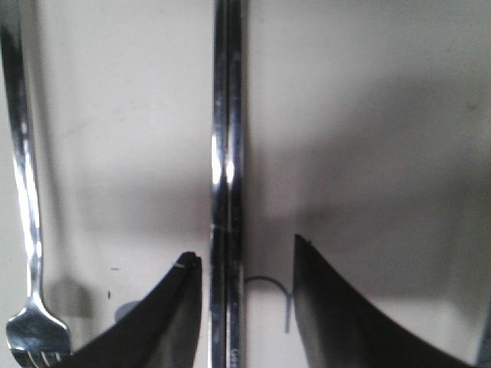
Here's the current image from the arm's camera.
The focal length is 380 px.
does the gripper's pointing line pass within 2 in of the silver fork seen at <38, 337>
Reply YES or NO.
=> NO
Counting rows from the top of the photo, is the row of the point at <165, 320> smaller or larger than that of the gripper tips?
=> The row number is larger for the point at <165, 320>.
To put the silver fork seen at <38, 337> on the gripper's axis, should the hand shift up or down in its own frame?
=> The gripper should go down.
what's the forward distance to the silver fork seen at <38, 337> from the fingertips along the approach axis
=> Around 0.5 cm to go.
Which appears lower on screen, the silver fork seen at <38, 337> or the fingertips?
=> The silver fork seen at <38, 337> is lower in the photo.
